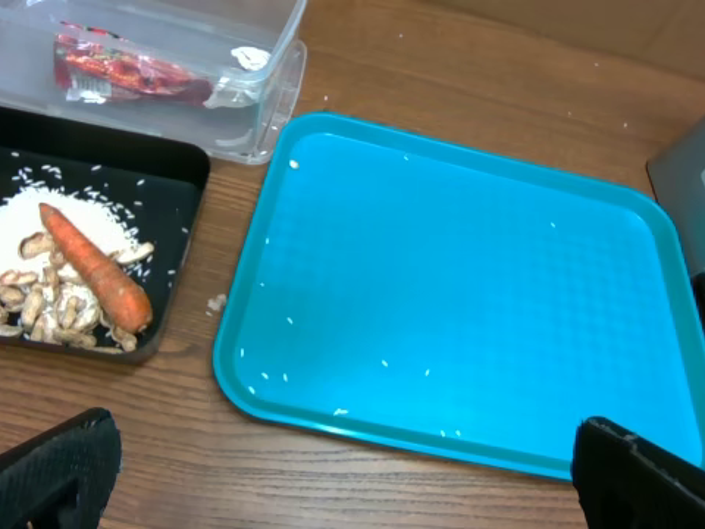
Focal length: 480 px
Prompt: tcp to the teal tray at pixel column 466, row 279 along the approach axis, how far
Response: about 0.30m

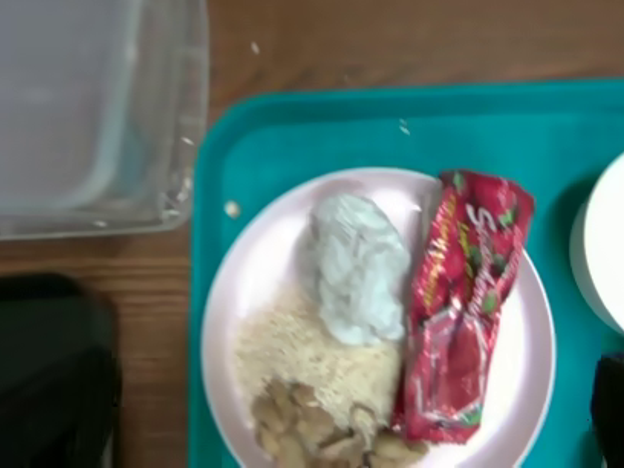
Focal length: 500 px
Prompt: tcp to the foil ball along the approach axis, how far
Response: about 0.15m

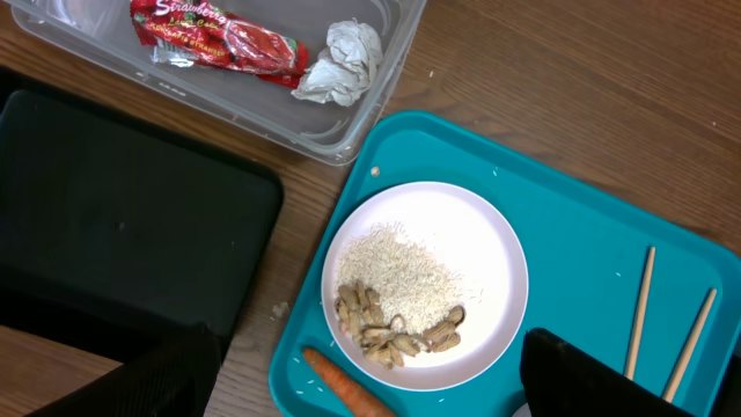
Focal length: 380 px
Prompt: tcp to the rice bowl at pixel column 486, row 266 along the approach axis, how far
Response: about 0.22m

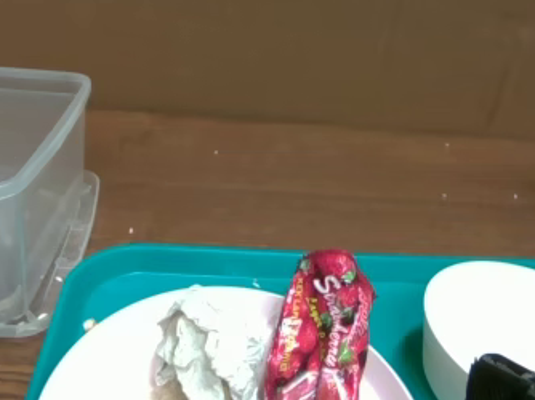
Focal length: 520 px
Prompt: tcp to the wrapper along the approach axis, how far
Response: about 0.12m

